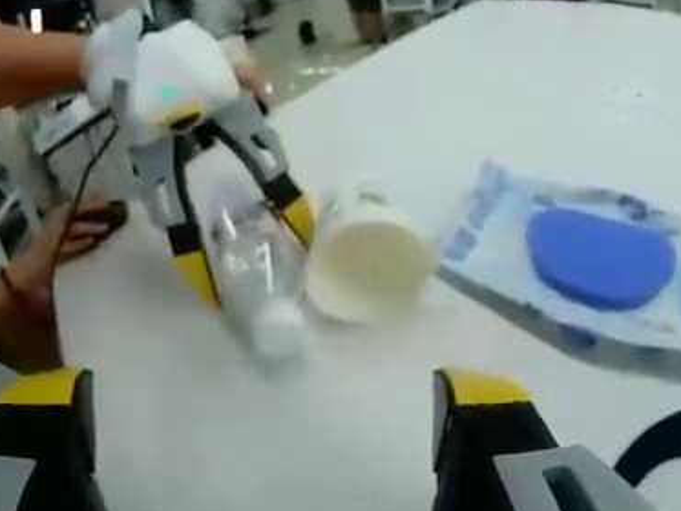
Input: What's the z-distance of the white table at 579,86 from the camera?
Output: ~382 mm
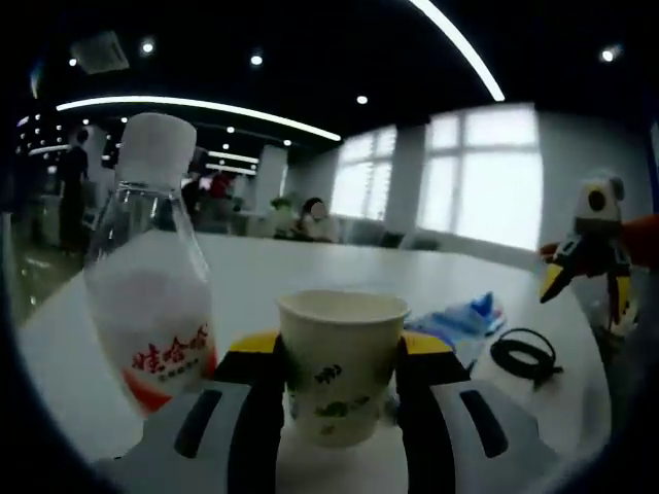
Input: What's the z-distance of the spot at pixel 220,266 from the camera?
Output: ~456 mm
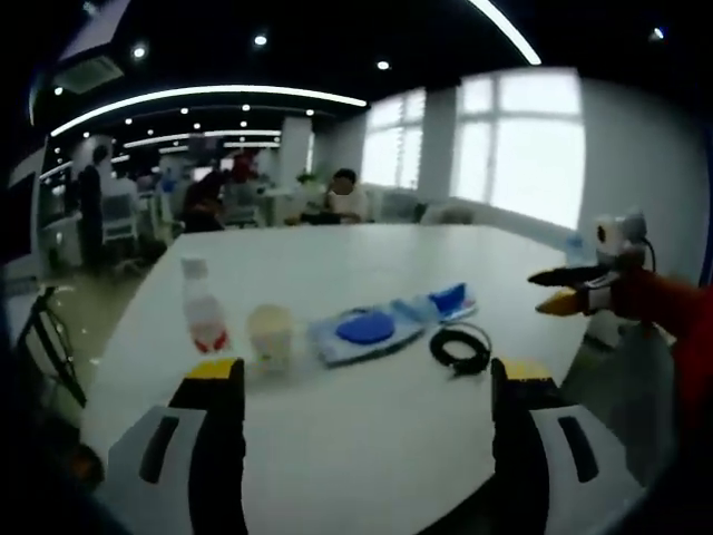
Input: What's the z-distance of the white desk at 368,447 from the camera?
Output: ~198 mm
